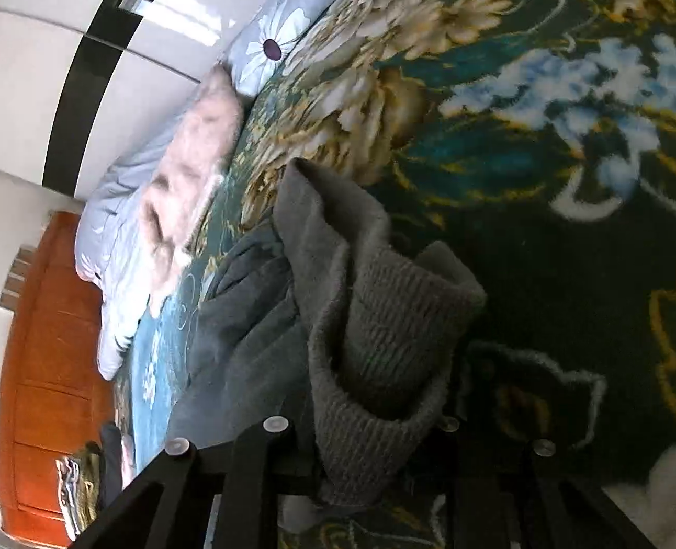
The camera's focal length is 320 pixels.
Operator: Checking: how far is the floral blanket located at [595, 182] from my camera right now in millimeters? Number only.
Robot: 81
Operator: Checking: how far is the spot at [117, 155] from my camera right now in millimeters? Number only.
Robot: 1509
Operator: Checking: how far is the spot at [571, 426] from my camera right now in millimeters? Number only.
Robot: 69
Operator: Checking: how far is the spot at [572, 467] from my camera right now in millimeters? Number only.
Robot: 64
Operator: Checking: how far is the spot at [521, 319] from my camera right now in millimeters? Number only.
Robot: 94
